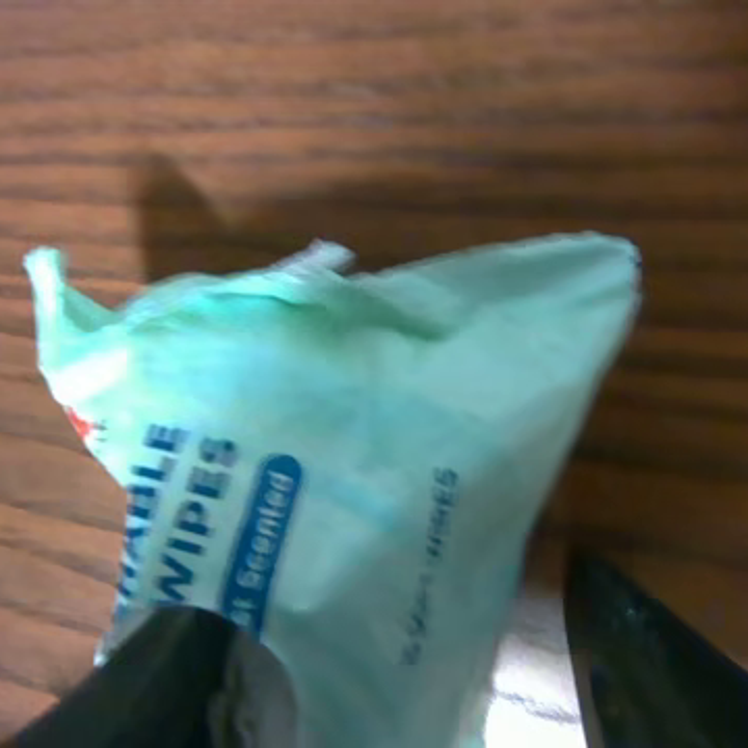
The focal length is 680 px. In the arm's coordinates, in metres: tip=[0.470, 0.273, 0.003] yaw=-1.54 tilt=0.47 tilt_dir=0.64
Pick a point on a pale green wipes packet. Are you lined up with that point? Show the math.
Pale green wipes packet: pixel (350, 458)
Where the gripper would land: (385, 618)
Offset right in the picture ≈ 0.002 m
Offset up in the picture ≈ 0.026 m
Picture right, in the arm's axes = (cos(yaw), sin(yaw)) = (cos(-1.54), sin(-1.54)) = (0.031, -1.000)
Picture up, in the arm's axes = (-sin(yaw), cos(yaw)) = (1.000, 0.031)
Move = offset right * picture right + offset up * picture up = 0.002 * (0.031, -1.000) + 0.026 * (1.000, 0.031) = (0.026, -0.001) m
Goal = tip + move = (0.470, 0.273) + (0.026, -0.001) = (0.496, 0.272) m
Length of the move = sqrt(0.026^2 + (-0.001)^2) = 0.026 m
Lined up (within 0.02 m)? 0.026 >= 0.02, so no
